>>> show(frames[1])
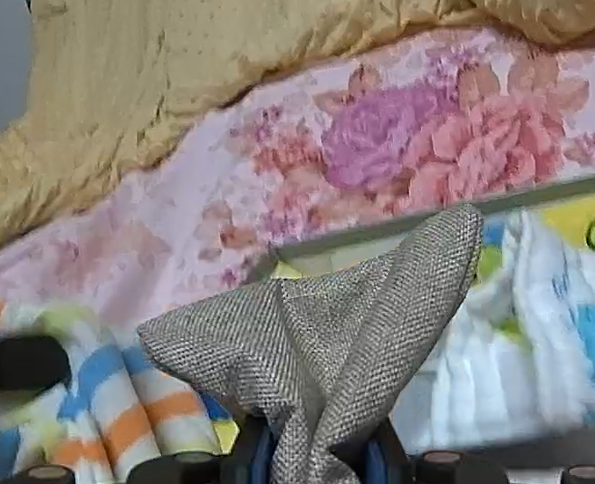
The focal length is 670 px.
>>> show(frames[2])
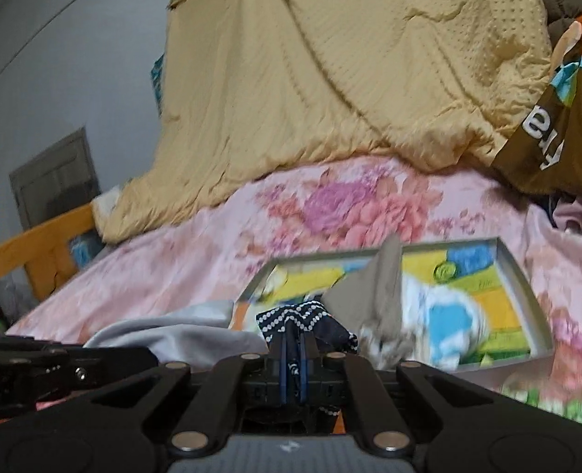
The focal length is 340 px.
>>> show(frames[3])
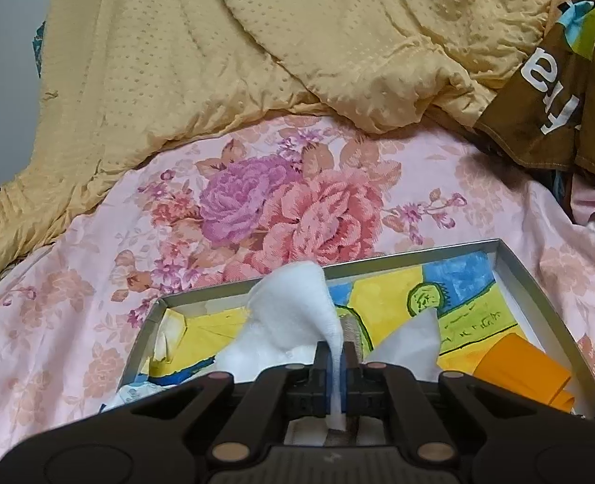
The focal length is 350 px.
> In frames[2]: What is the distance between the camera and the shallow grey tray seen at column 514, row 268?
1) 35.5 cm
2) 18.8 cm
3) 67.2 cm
1
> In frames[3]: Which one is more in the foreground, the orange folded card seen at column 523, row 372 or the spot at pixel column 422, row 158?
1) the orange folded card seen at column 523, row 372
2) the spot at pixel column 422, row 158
1
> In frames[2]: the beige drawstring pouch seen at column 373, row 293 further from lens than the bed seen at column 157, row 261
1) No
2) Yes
1
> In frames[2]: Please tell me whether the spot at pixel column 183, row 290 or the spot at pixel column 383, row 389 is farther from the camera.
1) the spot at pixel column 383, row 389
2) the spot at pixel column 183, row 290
2
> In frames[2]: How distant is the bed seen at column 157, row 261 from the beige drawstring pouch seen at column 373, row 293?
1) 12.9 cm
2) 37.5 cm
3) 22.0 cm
2
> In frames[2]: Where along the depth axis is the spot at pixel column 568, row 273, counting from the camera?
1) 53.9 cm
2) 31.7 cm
2
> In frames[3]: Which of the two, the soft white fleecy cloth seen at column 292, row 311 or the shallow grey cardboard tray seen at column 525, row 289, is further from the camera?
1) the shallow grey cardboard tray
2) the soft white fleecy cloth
1
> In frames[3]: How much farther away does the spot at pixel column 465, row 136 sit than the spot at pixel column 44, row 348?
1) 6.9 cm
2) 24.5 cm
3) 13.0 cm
3
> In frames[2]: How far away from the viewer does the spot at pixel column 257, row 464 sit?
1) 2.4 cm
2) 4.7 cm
2
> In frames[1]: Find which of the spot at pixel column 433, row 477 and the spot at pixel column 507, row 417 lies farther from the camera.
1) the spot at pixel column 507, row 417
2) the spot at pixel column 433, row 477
1
